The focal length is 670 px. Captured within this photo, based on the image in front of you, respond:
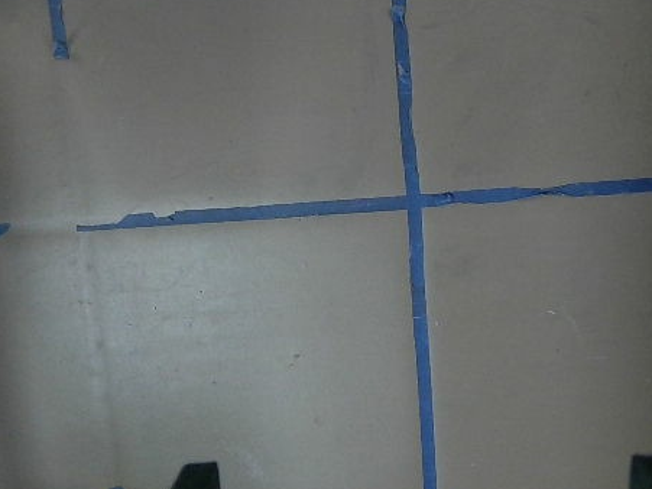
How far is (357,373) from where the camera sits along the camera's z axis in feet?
1.640

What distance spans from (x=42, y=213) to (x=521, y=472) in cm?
40.5

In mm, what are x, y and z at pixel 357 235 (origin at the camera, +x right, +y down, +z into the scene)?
(23, -7, 483)

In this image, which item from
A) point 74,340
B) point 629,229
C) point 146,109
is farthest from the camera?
point 74,340

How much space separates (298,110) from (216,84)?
2.42 inches

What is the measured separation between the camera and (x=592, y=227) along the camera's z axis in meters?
0.460

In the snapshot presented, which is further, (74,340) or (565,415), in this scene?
(74,340)

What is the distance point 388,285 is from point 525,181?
0.404 feet

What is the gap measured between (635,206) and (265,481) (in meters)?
0.343

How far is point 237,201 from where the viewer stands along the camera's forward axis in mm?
490

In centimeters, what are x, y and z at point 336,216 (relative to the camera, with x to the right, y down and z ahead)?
(0.7, -2.0, 48.3)

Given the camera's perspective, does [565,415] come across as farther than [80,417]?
No

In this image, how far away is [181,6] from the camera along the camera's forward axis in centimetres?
47.3

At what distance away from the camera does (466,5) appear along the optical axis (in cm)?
44.7

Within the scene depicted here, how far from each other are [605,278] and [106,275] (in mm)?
365

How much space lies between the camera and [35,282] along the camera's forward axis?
0.521 metres

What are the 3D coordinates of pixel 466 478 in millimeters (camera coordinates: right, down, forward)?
(106, 176, 502)

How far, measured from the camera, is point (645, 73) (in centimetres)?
43.9

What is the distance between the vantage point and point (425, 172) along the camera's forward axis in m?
0.469

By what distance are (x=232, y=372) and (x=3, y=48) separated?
28.7 cm

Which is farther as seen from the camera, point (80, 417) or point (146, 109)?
point (80, 417)

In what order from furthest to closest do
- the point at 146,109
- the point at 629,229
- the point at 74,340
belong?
the point at 74,340 > the point at 146,109 > the point at 629,229

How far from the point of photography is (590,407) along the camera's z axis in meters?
0.481
